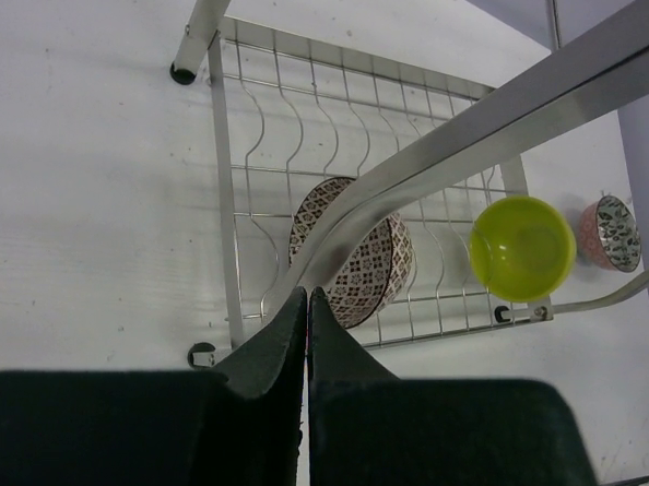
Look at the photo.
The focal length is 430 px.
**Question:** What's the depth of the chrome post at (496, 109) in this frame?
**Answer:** 0.113 m

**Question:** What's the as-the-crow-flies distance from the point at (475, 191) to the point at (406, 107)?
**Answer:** 0.147 m

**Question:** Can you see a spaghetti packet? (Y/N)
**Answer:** N

